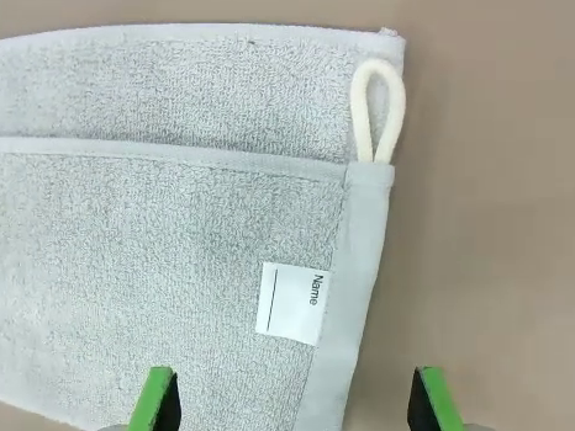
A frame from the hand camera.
I'd like to know the width of the white label @ (294, 292).
(1) 4.5cm
(2) 2.7cm
2
camera to the white label @ (294, 292) distance pls
(1) 28.4cm
(2) 44.6cm
(3) 18.1cm
(4) 70.1cm
3
